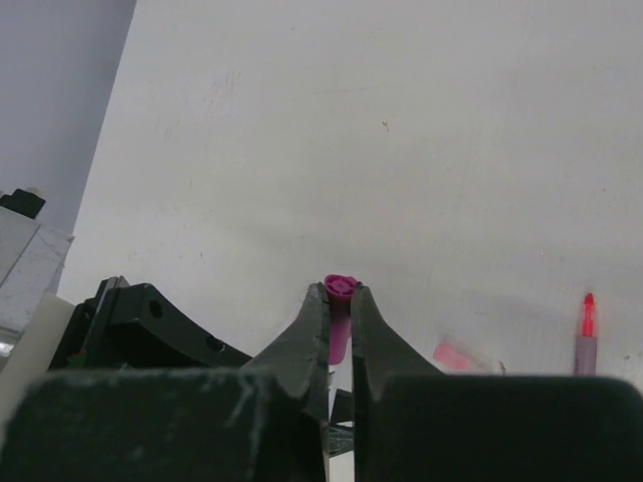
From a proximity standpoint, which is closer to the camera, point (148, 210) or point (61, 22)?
point (148, 210)

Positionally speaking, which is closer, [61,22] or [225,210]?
[225,210]

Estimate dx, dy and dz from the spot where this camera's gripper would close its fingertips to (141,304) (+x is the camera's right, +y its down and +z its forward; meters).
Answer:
(-0.078, 0.006, 0.025)

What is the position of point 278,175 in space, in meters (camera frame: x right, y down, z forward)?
(-0.040, -0.063, 0.423)

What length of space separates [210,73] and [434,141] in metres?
0.316

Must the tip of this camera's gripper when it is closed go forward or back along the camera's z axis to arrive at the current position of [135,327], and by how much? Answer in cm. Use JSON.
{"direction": "forward", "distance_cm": 2.0}

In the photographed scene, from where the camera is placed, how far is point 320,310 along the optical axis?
11.7cm

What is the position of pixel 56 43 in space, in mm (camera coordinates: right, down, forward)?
(-403, -301, 684)

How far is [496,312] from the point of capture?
11.05 inches

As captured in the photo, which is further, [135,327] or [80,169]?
[80,169]

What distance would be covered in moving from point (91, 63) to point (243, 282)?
21.30 inches

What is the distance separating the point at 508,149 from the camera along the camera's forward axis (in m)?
0.299

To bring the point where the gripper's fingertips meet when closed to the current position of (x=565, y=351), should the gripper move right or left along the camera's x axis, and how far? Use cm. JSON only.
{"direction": "right", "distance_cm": 14.0}

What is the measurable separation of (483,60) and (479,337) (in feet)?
0.681

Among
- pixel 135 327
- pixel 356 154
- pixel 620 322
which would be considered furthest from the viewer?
pixel 356 154

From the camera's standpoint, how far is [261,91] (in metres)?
0.464

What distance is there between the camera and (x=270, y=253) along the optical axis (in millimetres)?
407

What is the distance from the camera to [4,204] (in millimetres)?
131

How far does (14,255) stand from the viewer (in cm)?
12.3

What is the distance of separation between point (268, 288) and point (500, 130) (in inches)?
9.28

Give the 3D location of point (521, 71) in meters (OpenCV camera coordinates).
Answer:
(0.145, -0.122, 0.305)

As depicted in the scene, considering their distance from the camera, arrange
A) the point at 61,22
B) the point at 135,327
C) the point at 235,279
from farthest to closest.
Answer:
the point at 61,22, the point at 235,279, the point at 135,327

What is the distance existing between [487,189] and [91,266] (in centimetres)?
51.4

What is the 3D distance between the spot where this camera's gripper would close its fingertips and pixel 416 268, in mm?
183

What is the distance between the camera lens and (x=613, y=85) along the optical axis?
0.879ft

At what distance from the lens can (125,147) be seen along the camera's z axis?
60.4cm

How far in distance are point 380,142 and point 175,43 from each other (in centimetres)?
37.6
